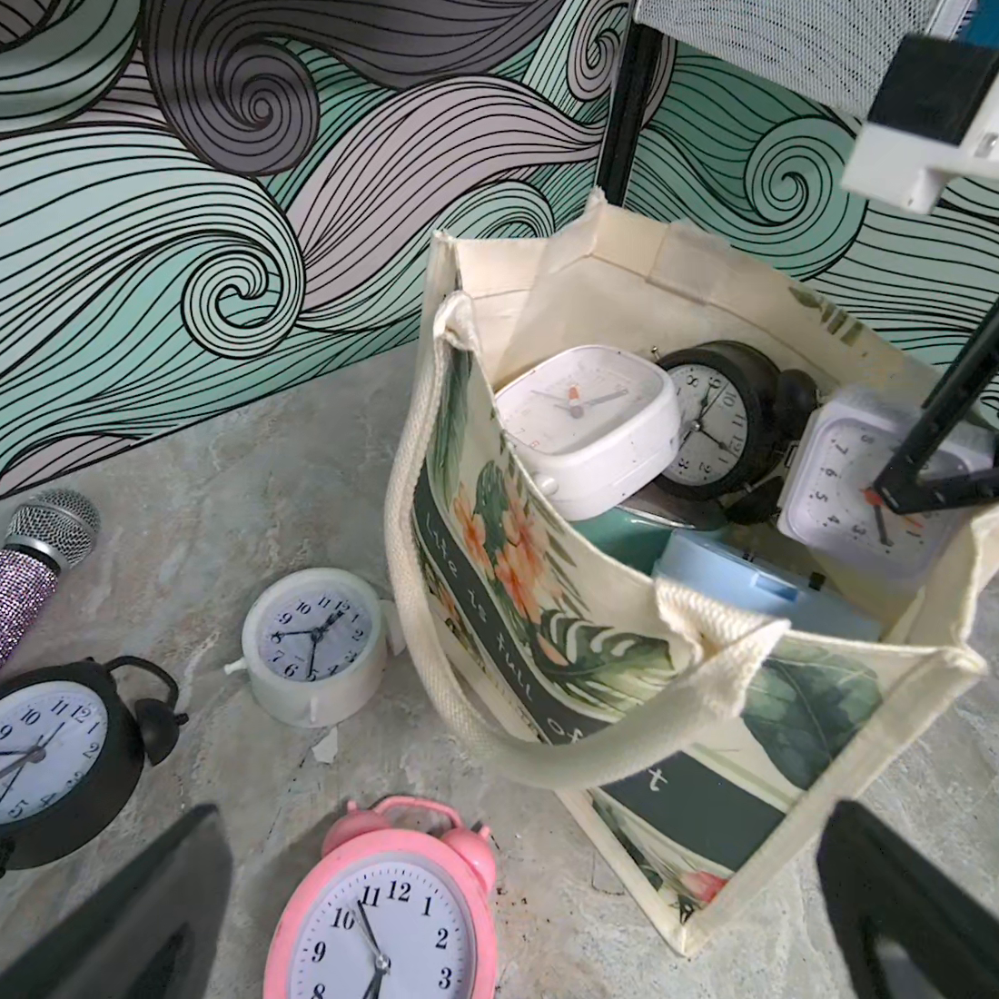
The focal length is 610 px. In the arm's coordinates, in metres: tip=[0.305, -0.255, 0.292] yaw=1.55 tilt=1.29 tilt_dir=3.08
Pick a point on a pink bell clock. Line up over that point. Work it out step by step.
Pink bell clock: at (383, 926)
Spot straight below the gripper: below the picture
Error right in the picture ≈ -0.035 m
Error up in the picture ≈ 0.044 m
Picture right, in the arm's axes = (cos(yaw), sin(yaw)) = (cos(1.55), sin(1.55)) = (0.021, 1.000)
Picture up, in the arm's axes = (-sin(yaw), cos(yaw)) = (-1.000, 0.021)
Move = error right × picture right + error up × picture up = -0.035 × (0.021, 1.000) + 0.044 × (-1.000, 0.021) = (-0.045, -0.034) m
Target = tip + move = (0.305, -0.255) + (-0.045, -0.034) = (0.260, -0.289) m
Length of the move = √((-0.045)² + (-0.034)²) = 0.056 m
Lined up already (within 0.02 m)? 0.056 ≥ 0.02, so no
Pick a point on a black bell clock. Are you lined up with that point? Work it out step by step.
Black bell clock: at (34, 756)
Spot straight below the gripper: below the picture
Error right in the picture ≈ -0.225 m
Error up in the picture ≈ 0.105 m
Picture right, in the arm's axes = (cos(yaw), sin(yaw)) = (cos(1.55), sin(1.55)) = (0.021, 1.000)
Picture up, in the arm's axes = (-sin(yaw), cos(yaw)) = (-1.000, 0.021)
Move = error right × picture right + error up × picture up = -0.225 × (0.021, 1.000) + 0.105 × (-1.000, 0.021) = (-0.110, -0.223) m
Target = tip + move = (0.305, -0.255) + (-0.110, -0.223) = (0.195, -0.478) m
Length of the move = √((-0.110)² + (-0.223)²) = 0.249 m
Lined up (within 0.02 m)? 0.249 ≥ 0.02, so no
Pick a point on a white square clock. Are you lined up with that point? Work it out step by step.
White square clock: at (586, 427)
Spot straight below the gripper: below the picture
Error right in the picture ≈ 0.047 m
Error up in the picture ≈ 0.215 m
Picture right, in the arm's axes = (cos(yaw), sin(yaw)) = (cos(1.55), sin(1.55)) = (0.021, 1.000)
Picture up, in the arm's axes = (-sin(yaw), cos(yaw)) = (-1.000, 0.021)
Move = error right × picture right + error up × picture up = 0.047 × (0.021, 1.000) + 0.215 × (-1.000, 0.021) = (-0.214, 0.052) m
Target = tip + move = (0.305, -0.255) + (-0.214, 0.052) = (0.091, -0.203) m
Length of the move = √((-0.214)² + 0.052²) = 0.220 m
Lined up (within 0.02 m)? 0.220 ≥ 0.02, so no
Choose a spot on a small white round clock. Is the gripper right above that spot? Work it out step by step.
Small white round clock: at (317, 647)
Spot straight below the gripper: below the picture
Error right in the picture ≈ -0.098 m
Error up in the picture ≈ 0.178 m
Picture right, in the arm's axes = (cos(yaw), sin(yaw)) = (cos(1.55), sin(1.55)) = (0.021, 1.000)
Picture up, in the arm's axes = (-sin(yaw), cos(yaw)) = (-1.000, 0.021)
Move = error right × picture right + error up × picture up = -0.098 × (0.021, 1.000) + 0.178 × (-1.000, 0.021) = (-0.180, -0.094) m
Target = tip + move = (0.305, -0.255) + (-0.180, -0.094) = (0.125, -0.349) m
Length of the move = √((-0.180)² + (-0.094)²) = 0.203 m
Lined up (within 0.02 m)? 0.203 ≥ 0.02, so no
